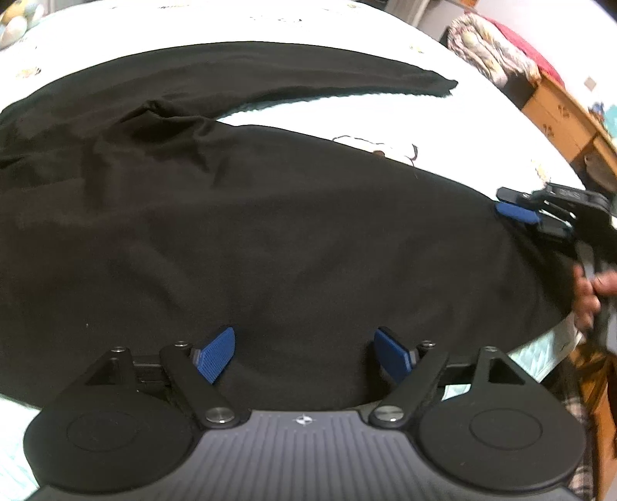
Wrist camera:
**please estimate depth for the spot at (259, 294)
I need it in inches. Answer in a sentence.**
From the lens, the spot at (259, 294) is about 6.1in away.

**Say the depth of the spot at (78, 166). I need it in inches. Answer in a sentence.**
The spot at (78, 166) sits 6.4in from the camera.

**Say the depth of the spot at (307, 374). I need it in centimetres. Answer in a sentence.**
The spot at (307, 374) has a depth from the camera of 14.2cm.

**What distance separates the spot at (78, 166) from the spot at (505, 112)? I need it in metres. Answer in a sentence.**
The distance separating the spot at (78, 166) and the spot at (505, 112) is roughly 0.898m.

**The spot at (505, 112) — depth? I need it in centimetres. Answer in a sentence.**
The camera sees the spot at (505, 112) at a depth of 55.9cm.

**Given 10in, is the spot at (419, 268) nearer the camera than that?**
Yes.

